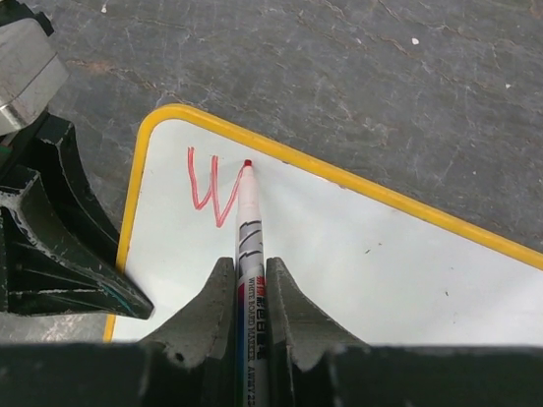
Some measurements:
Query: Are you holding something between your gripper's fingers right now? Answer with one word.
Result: Yes
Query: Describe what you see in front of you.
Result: My gripper is holding a marker with a red tip against a white board with a yellow border, where there is a red zigzag line that looks like a W. The board lies on a dark grey, scuffed surface. At the left edge there is a black and silver mechanical part that looks like another gripper.
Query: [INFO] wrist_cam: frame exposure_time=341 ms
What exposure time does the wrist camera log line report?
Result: 341 ms
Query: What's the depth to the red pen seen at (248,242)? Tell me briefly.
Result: In this image, the depth of the red pen seen at (248,242) is roughly 138 mm.
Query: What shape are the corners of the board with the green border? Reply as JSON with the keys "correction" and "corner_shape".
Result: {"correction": "The board's border is yellow, not green.", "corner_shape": "rounded"}
